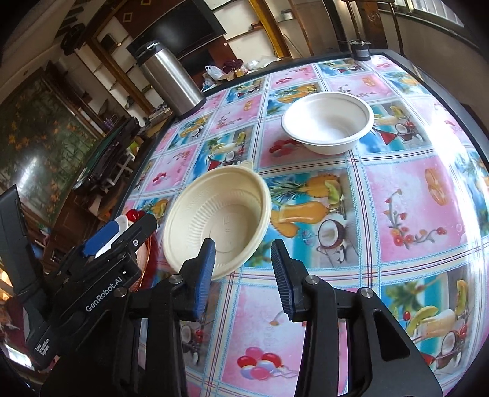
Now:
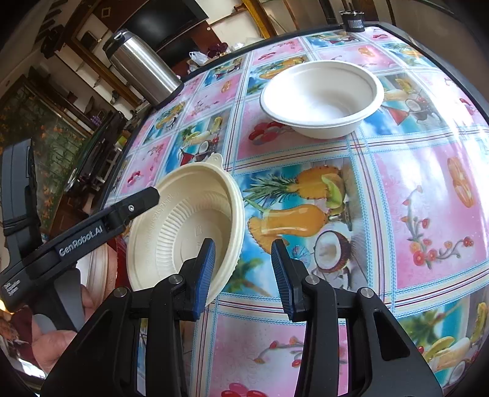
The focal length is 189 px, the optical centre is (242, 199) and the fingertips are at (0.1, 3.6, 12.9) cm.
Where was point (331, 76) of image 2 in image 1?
[336, 105]
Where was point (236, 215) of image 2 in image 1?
[266, 205]
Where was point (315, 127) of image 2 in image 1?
[321, 145]
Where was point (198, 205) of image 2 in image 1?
[226, 201]
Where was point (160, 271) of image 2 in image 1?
[190, 250]
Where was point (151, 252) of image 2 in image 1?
[184, 235]
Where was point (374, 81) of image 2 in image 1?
[368, 111]
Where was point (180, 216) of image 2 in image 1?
[210, 209]
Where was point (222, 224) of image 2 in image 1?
[247, 215]
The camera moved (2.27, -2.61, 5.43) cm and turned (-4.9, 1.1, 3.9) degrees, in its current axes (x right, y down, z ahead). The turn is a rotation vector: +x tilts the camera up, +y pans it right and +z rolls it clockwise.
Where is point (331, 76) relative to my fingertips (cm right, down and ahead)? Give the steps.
Same point in image 1: (336, 105)
Lens distortion: too large to triangulate
Depth by eye ≈ 17.5 cm
Right of the camera ≈ 10.9 cm
Down from the camera ≈ -15.0 cm
Offset = (right, down, depth) - fingertips = (10.9, -15.0, 17.5) - (0.1, 3.6, 12.9) = (10.8, -18.6, 4.6) cm
Between the fingers? no
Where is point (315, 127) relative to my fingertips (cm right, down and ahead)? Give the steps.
Same point in image 1: (321, 145)
Lens distortion: too large to triangulate
Depth by eye ≈ 13.4 cm
Right of the camera ≈ 5.8 cm
Down from the camera ≈ -5.7 cm
Offset = (right, down, depth) - fingertips = (5.8, -5.7, 13.4) - (0.1, 3.6, 12.9) = (5.7, -9.3, 0.5) cm
Between the fingers? no
